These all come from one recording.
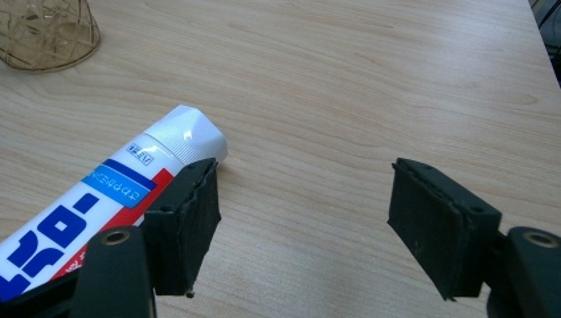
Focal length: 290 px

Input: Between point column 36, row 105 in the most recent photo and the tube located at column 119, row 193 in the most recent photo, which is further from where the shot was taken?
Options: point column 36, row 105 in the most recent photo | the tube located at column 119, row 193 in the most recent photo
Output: point column 36, row 105 in the most recent photo
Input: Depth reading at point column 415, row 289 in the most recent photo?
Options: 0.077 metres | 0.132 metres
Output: 0.132 metres
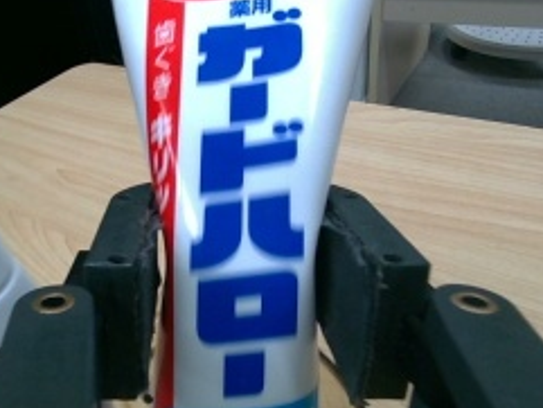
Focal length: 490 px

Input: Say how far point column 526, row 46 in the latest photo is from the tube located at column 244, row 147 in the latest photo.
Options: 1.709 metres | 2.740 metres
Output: 1.709 metres
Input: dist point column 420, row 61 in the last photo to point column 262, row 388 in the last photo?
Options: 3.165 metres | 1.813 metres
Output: 1.813 metres
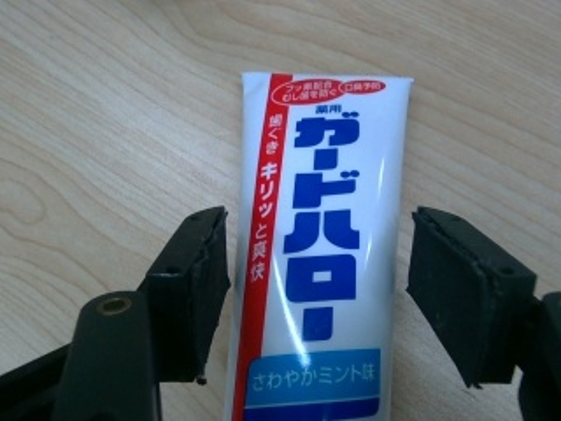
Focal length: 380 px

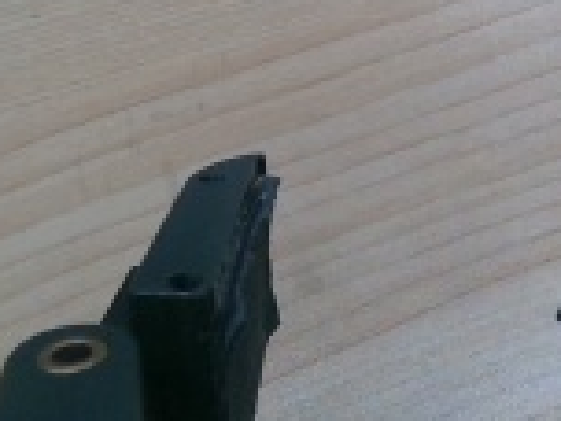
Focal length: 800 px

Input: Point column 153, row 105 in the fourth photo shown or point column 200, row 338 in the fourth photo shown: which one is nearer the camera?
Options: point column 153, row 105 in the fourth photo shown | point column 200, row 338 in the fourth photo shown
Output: point column 200, row 338 in the fourth photo shown
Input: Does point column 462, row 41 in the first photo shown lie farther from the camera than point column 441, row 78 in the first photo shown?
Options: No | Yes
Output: Yes
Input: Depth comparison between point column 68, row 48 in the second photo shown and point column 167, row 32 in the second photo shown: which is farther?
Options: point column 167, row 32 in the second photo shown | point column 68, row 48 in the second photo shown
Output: point column 68, row 48 in the second photo shown
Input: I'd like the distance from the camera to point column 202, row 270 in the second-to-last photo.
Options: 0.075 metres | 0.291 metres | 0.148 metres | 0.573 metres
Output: 0.075 metres
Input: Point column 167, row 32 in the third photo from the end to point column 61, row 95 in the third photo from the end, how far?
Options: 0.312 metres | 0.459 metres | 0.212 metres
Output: 0.459 metres
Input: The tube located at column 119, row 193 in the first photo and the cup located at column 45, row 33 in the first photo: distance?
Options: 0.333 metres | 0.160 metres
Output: 0.160 metres
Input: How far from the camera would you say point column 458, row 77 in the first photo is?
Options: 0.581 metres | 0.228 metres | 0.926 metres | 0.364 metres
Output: 0.228 metres
